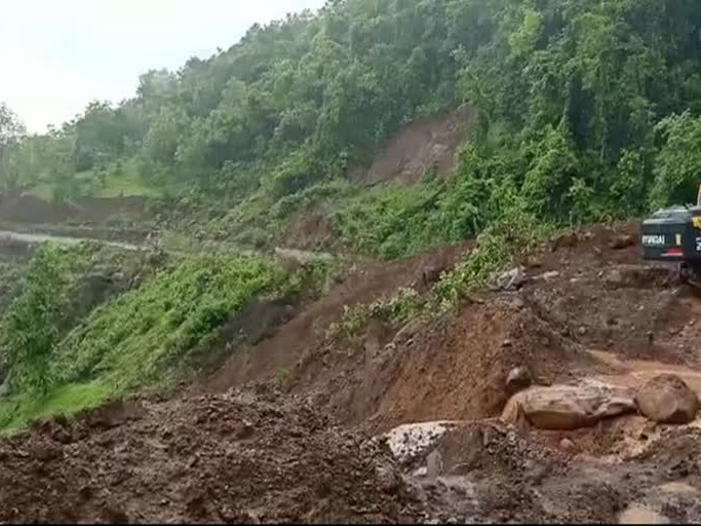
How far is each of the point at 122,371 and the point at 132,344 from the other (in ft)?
6.73

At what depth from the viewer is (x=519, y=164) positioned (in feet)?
87.7

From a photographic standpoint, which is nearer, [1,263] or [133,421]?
[133,421]

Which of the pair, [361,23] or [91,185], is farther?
[91,185]

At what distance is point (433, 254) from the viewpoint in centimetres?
2243

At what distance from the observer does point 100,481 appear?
19.7 ft

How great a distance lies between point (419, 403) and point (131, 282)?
2461 centimetres

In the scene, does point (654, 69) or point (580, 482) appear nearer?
point (580, 482)

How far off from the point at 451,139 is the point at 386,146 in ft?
12.6

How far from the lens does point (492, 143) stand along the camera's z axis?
2897 cm

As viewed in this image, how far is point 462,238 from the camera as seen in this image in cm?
2561

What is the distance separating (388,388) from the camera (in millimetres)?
13934

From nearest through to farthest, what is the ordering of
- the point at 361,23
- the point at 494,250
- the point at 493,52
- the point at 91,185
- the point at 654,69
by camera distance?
the point at 494,250 → the point at 654,69 → the point at 493,52 → the point at 361,23 → the point at 91,185

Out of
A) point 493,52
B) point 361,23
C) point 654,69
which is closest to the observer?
point 654,69

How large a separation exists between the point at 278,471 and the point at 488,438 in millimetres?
3271

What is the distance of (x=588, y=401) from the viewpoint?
34.7ft

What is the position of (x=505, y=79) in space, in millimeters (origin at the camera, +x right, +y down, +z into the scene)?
(5002, -5913, 29970)

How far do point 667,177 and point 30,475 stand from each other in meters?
18.4

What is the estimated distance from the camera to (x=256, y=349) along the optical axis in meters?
22.2

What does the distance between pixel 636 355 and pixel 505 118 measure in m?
16.8

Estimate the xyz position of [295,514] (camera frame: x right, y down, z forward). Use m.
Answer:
(-0.33, 1.50, 5.56)

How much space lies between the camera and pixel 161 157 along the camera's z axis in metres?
49.8

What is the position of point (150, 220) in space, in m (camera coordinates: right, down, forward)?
(-9.64, -2.05, 44.84)
